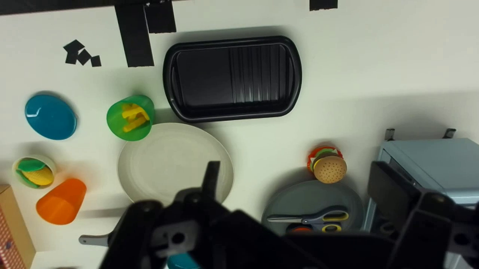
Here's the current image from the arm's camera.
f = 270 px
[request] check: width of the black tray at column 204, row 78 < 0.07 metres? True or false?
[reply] False.
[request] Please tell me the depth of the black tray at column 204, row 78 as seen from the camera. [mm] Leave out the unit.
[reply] 526
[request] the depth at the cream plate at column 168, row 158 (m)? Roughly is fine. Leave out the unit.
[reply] 0.61
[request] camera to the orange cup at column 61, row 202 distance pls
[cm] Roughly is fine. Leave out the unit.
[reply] 56
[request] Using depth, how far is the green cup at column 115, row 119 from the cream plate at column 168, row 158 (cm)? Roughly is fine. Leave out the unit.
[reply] 15
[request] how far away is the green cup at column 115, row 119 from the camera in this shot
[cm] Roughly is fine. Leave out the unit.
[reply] 50
